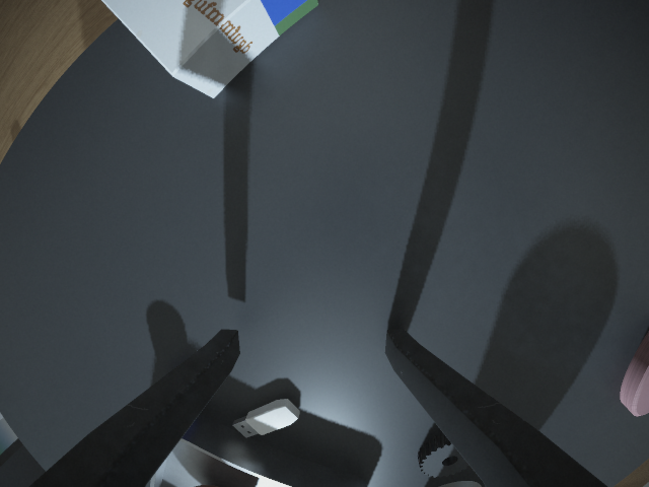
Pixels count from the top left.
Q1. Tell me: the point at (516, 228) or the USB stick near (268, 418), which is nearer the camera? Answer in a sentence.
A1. The closer one is the point at (516, 228).

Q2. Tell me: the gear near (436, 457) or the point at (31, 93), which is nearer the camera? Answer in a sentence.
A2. The closer one is the gear near (436, 457).

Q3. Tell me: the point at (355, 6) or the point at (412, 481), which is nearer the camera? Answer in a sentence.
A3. The closer one is the point at (355, 6).

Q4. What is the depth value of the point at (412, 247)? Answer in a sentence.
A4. The depth is 12.0 centimeters.

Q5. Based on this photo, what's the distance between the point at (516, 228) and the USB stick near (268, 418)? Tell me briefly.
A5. Estimated: 15.2 centimeters.

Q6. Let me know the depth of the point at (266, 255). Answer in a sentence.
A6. The point at (266, 255) sits about 12.5 centimeters away.

